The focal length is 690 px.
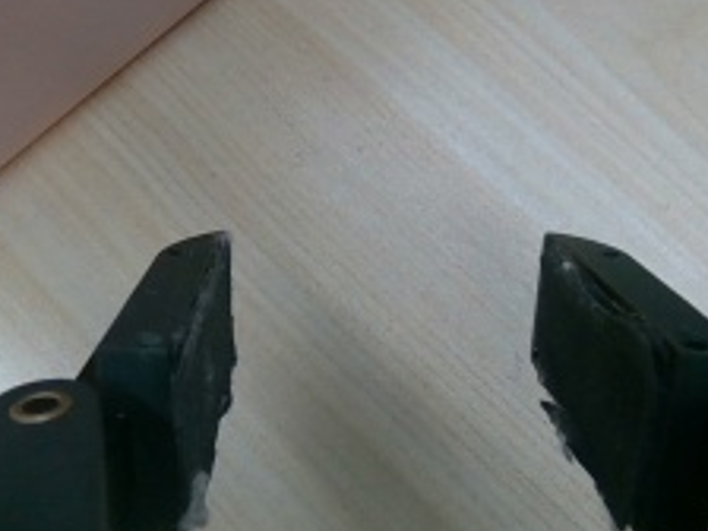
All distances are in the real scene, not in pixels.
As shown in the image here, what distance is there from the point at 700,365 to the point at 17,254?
125mm

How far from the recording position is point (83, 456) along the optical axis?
0.196 ft

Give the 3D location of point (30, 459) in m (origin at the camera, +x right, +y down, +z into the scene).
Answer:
(-0.028, 0.017, 0.059)

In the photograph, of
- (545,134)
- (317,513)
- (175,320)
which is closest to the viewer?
(175,320)

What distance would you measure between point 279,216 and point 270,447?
4.6 centimetres

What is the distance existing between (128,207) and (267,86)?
4.0 centimetres

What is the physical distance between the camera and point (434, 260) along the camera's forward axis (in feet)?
0.465

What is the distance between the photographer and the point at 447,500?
5.08 inches

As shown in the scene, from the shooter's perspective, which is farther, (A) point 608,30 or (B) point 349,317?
(A) point 608,30

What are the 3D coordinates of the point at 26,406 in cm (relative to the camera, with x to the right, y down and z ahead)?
(-3.2, 1.4, 6.7)

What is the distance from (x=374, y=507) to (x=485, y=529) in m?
0.020

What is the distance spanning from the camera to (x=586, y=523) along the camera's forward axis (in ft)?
0.423

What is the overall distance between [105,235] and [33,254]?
0.60 inches

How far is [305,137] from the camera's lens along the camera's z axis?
0.148 metres

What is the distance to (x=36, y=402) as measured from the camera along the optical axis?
2.65 inches

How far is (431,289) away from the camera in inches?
5.51

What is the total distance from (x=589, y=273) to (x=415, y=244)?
0.056 metres

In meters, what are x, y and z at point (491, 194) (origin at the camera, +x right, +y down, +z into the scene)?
(0.029, -0.015, 0.146)

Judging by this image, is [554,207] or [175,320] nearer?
[175,320]

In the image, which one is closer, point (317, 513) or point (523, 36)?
point (317, 513)

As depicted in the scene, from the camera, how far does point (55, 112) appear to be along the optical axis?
0.140 metres

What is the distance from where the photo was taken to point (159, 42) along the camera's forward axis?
0.153 meters

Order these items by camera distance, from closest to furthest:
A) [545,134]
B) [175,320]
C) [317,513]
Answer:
[175,320]
[317,513]
[545,134]
